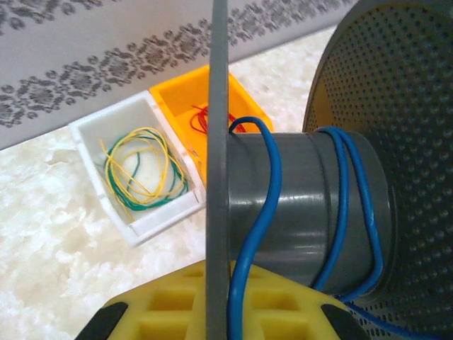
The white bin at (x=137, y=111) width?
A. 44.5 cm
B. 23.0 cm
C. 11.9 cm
C.
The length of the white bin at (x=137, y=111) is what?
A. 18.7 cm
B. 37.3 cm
A.
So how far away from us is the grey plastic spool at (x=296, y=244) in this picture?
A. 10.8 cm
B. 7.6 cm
A.
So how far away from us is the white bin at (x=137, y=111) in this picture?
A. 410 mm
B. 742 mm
A.
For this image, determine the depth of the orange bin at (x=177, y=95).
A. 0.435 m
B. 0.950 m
A.
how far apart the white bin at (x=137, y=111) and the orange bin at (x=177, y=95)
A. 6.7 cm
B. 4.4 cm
A.
